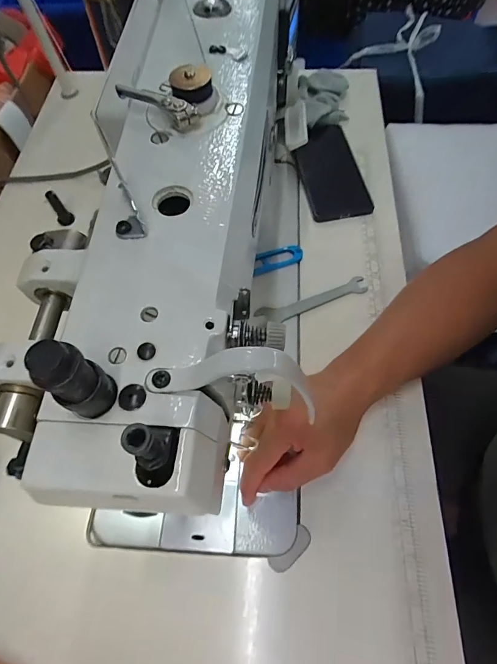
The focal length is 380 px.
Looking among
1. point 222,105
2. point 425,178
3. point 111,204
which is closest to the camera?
point 111,204

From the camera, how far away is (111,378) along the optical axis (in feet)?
0.52

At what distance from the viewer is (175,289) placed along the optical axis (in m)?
0.18

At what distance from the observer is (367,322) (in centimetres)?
41.6

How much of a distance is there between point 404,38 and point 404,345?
816 mm

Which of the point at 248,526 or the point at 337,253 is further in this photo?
the point at 337,253

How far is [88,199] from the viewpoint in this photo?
524 mm

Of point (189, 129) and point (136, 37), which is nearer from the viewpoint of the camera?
point (189, 129)

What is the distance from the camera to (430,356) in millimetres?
361

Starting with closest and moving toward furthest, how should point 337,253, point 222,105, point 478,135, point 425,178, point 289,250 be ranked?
1. point 222,105
2. point 289,250
3. point 337,253
4. point 478,135
5. point 425,178

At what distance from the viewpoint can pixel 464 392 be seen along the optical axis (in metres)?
0.56

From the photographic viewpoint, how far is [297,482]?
1.017 ft

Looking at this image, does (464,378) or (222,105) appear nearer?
(222,105)

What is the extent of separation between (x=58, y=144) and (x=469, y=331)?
0.68m

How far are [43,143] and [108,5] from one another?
289 mm

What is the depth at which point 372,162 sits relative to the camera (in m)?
0.51

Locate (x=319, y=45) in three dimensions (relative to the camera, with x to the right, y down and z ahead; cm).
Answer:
(14.8, -59.4, 78.9)

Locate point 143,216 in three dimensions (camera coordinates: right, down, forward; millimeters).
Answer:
(-54, -59, 195)

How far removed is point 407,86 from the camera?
716 mm

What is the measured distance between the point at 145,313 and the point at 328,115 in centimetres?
50.9

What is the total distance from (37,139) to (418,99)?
0.69m

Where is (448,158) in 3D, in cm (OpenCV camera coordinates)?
(42.3, -36.7, 80.3)

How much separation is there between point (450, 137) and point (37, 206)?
2.479 ft
